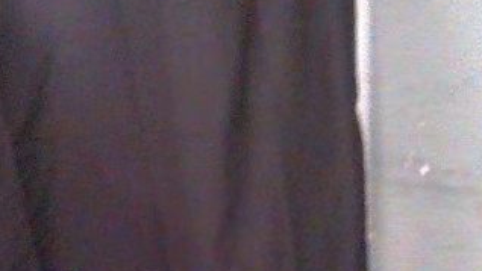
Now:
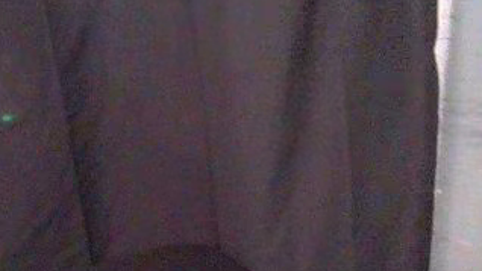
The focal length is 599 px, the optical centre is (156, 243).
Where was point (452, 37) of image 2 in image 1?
[373, 96]
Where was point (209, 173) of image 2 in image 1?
[158, 225]
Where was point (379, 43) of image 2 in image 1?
[309, 103]
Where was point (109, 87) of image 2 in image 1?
[60, 148]
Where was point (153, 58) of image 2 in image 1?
[101, 121]
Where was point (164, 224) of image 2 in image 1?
out of view
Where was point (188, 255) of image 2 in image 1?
out of view
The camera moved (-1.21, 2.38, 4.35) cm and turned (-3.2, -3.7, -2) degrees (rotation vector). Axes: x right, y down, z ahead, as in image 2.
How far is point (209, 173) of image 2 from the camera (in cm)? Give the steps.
Match in image 1: (158, 225)
Lens distortion: small
With the camera's turn undone = (158, 225) rotated by (3.2, 3.7, 2) degrees = (198, 192)
Shift in y = 192 − 173 = 19 px
Pixels from centre = 192 − 243 = -51 px
Depth = (focal length × move down − pixels from centre × move ahead) ÷ shift = (599 × 2.38 − (-51) × 4.35) ÷ 19 = (1425.62 − (-221.85)) ÷ 19 = 1647.47 ÷ 19 = 86.7 cm
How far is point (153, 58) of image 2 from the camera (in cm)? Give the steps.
Match in image 1: (101, 121)
Lens distortion: small
With the camera's turn undone = (101, 121) rotated by (3.2, 3.7, 2) degrees = (144, 85)
Shift in y = 85 − 58 = 27 px
Pixels from centre = 85 − 243 = -158 px
Depth = (focal length × move down − pixels from centre × move ahead) ÷ shift = (599 × 2.38 − (-158) × 4.35) ÷ 27 = (1425.62 − (-687.3)) ÷ 27 = 2112.92 ÷ 27 = 78.3 cm
